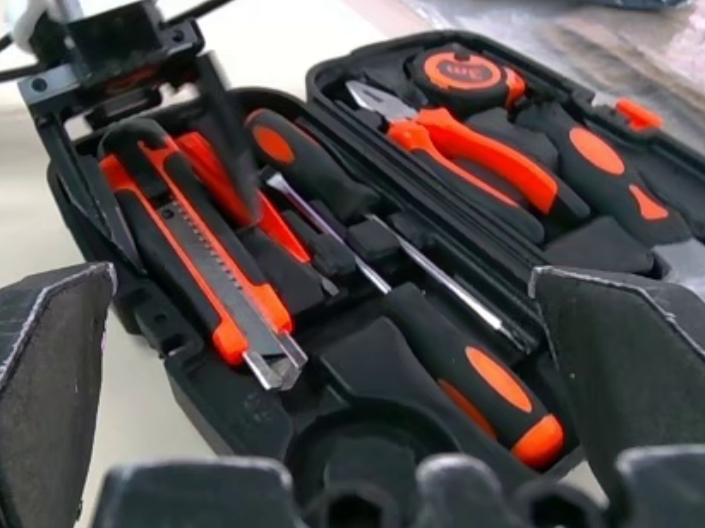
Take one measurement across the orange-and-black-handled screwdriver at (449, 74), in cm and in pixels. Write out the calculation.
Physical size ≈ 6.5 cm
Edge pixels: (413, 59), (514, 103)
Size in pixels = √((514 - 413)² + (103 - 59)²) = 110 px
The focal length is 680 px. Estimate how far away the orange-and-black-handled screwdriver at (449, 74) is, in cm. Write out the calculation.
Depth = focal length × physical size / size in pixels = 680 × 6.5 / 110 = 40.2 cm
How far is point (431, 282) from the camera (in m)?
0.29
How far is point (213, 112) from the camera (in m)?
0.29
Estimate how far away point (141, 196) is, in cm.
27.6
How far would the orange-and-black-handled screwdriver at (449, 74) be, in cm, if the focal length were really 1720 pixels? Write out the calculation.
Depth = focal length × physical size / size in pixels = 1720 × 6.5 / 110 = 101.6 cm
